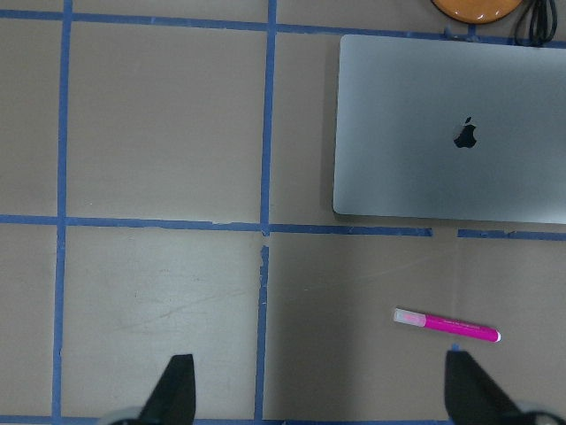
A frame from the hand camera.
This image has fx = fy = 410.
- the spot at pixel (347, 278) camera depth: 505 mm
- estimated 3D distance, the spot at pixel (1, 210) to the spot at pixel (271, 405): 401 mm
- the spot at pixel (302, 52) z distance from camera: 495 mm
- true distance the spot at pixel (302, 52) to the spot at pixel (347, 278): 280 mm
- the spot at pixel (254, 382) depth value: 503 mm
